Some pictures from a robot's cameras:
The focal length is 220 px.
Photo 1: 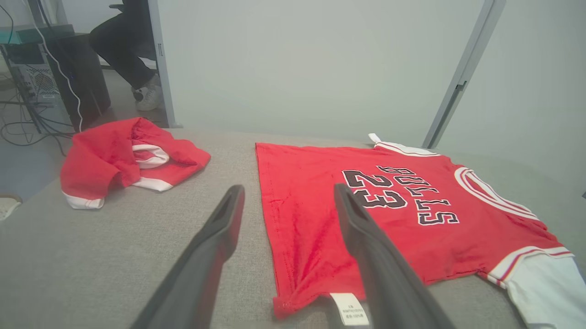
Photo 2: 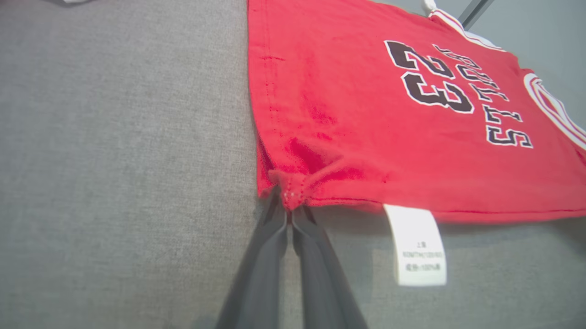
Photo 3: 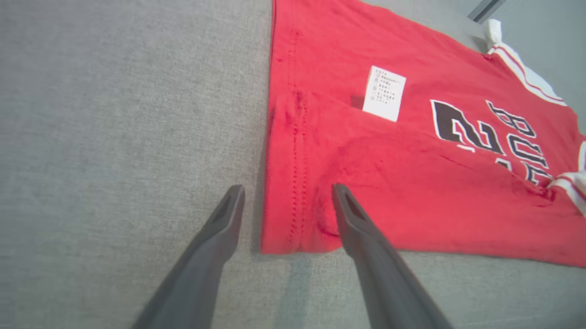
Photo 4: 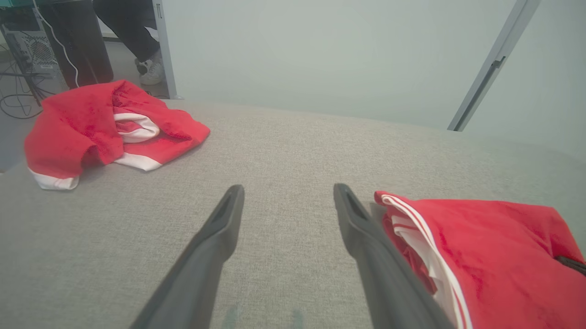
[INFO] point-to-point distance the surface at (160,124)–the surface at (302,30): 531 mm
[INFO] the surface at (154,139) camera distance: 297 mm
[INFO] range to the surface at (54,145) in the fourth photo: 215 mm
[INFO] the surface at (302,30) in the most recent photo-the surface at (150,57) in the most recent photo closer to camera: the surface at (302,30) in the most recent photo
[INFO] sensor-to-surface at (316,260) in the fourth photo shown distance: 198 mm
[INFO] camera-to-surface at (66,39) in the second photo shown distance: 141 mm
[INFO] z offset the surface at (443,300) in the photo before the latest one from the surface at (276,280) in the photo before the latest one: 29 mm
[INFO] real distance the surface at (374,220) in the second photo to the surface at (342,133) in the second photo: 62 mm
